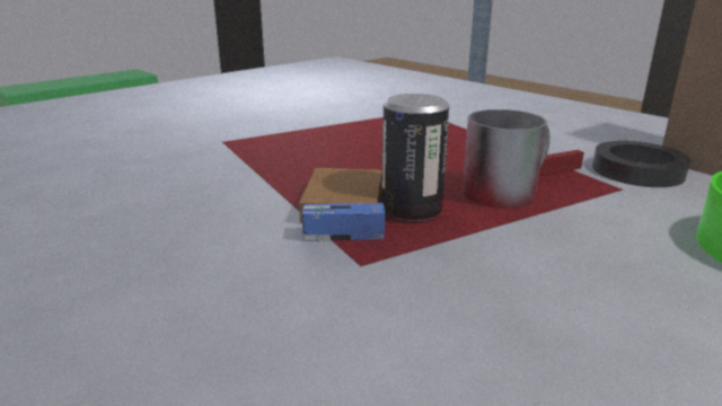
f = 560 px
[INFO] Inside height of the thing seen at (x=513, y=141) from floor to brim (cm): 8.8
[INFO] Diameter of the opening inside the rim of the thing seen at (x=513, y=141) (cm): 8.0
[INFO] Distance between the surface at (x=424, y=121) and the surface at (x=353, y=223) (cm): 11.9
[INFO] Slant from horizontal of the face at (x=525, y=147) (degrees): 89
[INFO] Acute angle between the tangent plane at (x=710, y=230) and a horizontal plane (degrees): 90
